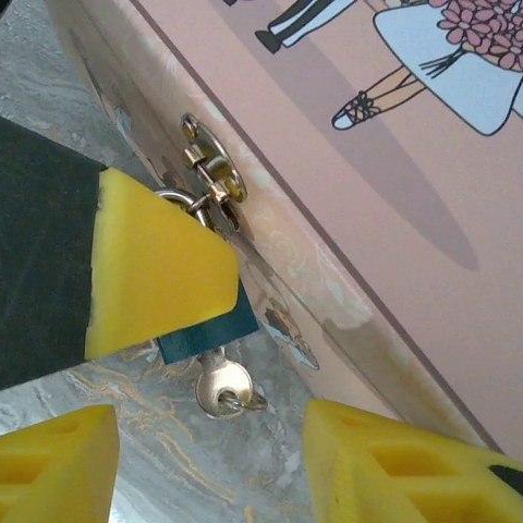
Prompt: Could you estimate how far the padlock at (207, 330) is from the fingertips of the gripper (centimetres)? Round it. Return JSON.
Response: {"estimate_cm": 2}

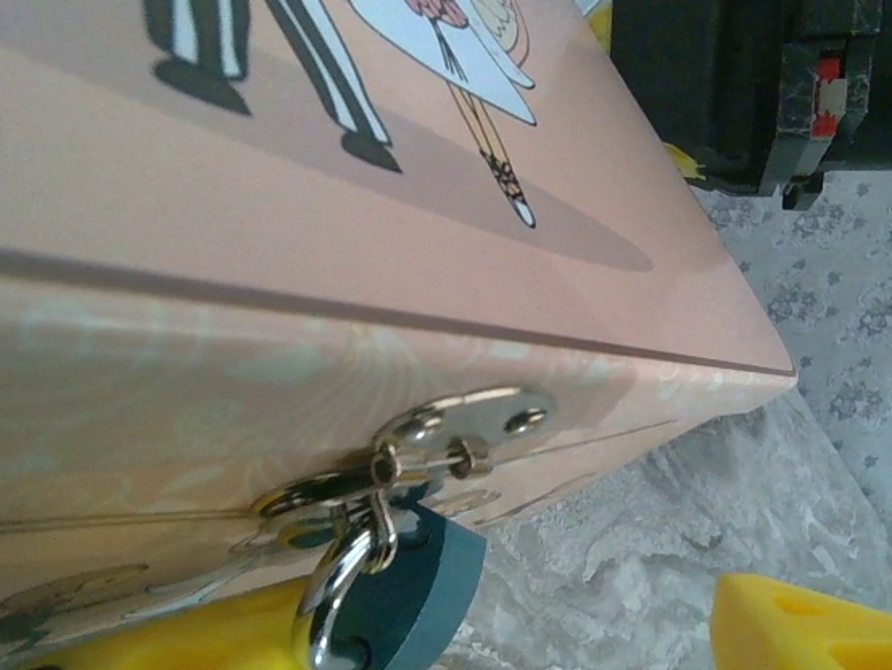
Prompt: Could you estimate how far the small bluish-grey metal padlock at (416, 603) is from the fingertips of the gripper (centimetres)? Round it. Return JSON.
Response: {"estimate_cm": 3}

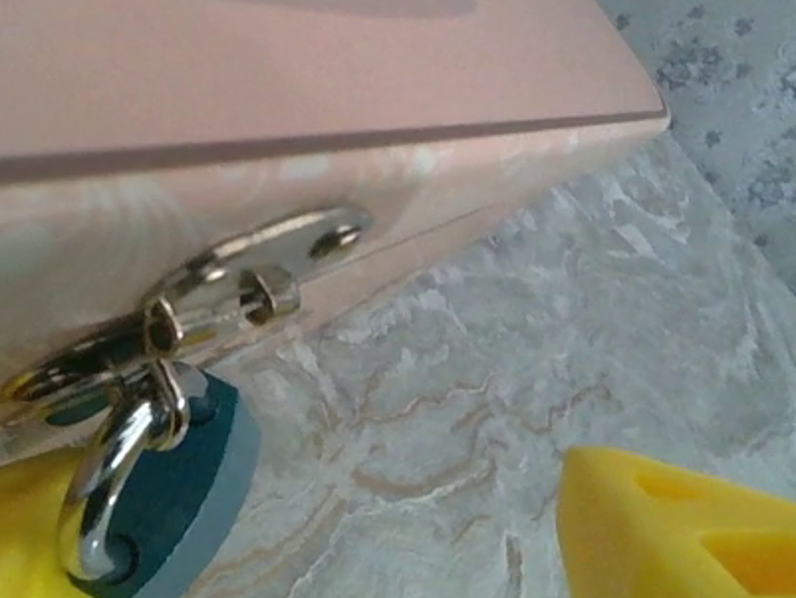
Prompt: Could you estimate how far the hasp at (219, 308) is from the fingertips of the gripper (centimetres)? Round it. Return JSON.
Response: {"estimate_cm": 4}

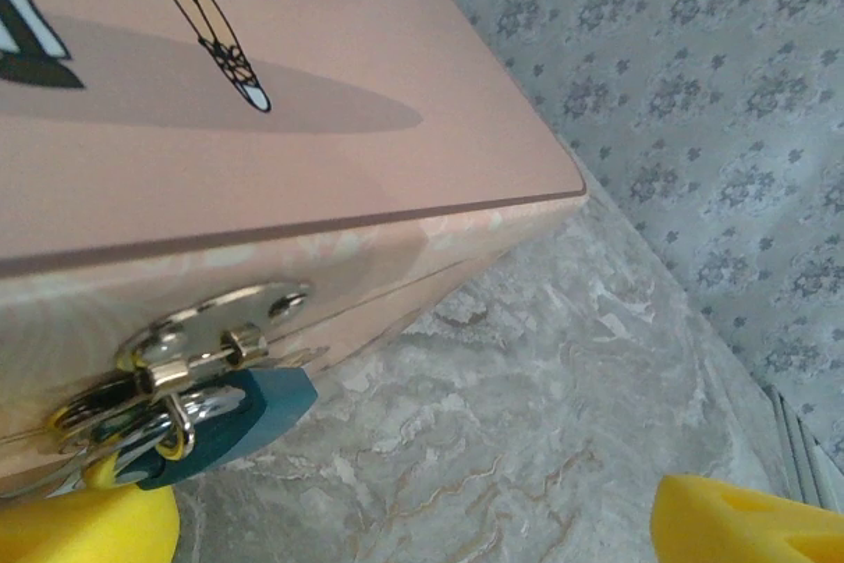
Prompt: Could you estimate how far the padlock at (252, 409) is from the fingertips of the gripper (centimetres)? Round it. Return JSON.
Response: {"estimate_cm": 3}

